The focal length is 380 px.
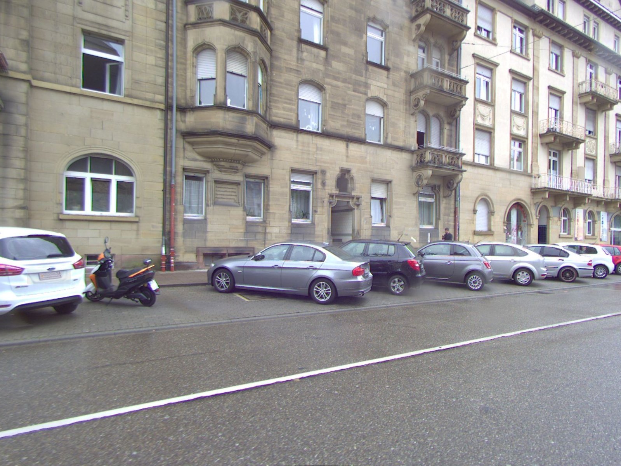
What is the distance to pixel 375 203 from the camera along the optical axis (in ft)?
62.0

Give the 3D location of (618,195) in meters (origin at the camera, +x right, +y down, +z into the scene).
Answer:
(23.96, -2.77, 29.16)

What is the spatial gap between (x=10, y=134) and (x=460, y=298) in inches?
515

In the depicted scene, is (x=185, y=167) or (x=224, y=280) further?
(x=185, y=167)

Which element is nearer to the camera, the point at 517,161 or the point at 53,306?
the point at 53,306

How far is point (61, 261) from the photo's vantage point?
6.77 m

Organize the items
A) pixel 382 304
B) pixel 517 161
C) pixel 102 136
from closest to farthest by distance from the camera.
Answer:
pixel 382 304 → pixel 102 136 → pixel 517 161

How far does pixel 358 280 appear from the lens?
9000 mm

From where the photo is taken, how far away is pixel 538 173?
78.6 feet

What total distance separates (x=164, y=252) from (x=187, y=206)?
183 centimetres

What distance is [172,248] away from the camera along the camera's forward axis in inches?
525

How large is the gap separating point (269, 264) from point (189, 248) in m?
5.21

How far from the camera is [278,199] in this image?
15394 millimetres

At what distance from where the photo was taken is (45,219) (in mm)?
11536

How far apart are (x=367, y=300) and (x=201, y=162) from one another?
316 inches

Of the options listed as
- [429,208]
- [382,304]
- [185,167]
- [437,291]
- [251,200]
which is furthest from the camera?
[429,208]

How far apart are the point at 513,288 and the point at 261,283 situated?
839 cm

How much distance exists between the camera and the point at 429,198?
66.3ft

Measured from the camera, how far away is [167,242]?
1318 centimetres

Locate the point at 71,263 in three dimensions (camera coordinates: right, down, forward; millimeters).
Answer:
(-4320, 522, 7035)

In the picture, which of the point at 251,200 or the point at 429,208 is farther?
the point at 429,208

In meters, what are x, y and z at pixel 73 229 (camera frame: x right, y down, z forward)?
(-7.24, -0.11, 11.89)

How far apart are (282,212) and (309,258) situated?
641 cm
